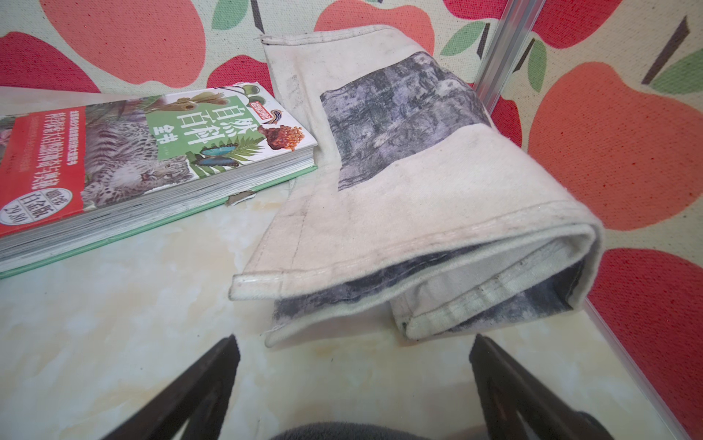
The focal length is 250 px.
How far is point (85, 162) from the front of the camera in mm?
208

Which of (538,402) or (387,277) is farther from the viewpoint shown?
(387,277)

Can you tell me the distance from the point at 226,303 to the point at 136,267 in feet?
0.250

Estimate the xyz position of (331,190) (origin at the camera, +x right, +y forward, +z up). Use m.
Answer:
(-0.017, 0.209, 0.020)

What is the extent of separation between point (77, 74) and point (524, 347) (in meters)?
0.639

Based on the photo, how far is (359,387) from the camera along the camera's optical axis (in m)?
0.152

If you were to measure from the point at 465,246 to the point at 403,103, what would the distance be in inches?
7.01

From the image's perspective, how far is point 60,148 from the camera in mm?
215

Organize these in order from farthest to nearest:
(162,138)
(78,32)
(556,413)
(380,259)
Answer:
(78,32) → (162,138) → (380,259) → (556,413)

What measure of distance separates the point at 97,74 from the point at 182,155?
30.3 centimetres

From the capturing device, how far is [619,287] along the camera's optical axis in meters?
0.243

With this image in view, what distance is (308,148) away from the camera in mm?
253

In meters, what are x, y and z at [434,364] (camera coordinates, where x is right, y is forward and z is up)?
(0.056, 0.165, -0.093)

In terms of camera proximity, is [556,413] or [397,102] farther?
[397,102]

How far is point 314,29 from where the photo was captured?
34.8 centimetres

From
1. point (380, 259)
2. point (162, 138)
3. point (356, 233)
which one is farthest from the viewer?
point (162, 138)

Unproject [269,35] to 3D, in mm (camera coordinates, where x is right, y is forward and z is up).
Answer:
(-117, 352, 241)

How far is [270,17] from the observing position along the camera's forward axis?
340mm

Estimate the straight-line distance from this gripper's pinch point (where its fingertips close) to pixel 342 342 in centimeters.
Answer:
7.8

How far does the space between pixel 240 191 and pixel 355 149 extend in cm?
12.0

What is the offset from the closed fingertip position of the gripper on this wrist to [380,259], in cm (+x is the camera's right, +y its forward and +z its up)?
(1.4, 2.7, 3.1)

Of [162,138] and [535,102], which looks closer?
[162,138]

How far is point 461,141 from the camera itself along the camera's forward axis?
0.174m

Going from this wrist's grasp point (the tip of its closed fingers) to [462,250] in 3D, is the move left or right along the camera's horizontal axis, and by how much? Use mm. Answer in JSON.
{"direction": "right", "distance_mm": 55}

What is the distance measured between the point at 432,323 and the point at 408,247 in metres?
0.067

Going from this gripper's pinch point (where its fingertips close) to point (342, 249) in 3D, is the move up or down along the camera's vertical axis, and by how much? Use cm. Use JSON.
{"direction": "up", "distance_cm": 3.3}

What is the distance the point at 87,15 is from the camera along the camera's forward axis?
321 mm
